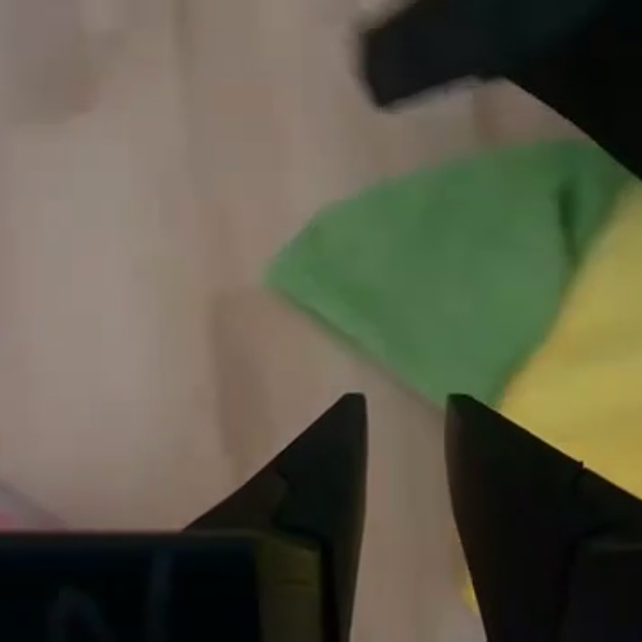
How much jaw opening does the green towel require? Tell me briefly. Around 8.5 cm across.
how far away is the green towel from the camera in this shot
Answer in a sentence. Its depth is about 23.0 cm.
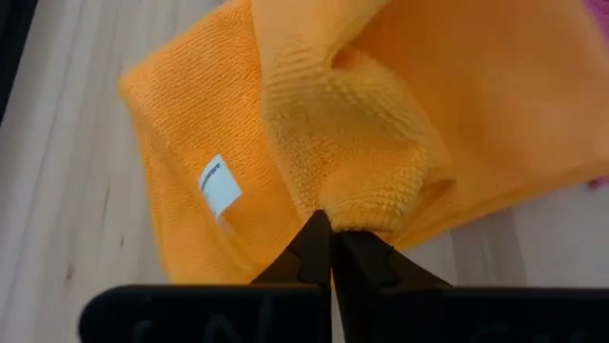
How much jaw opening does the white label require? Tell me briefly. Around 1.5 cm across.
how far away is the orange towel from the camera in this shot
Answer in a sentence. Its depth is about 8.7 cm.
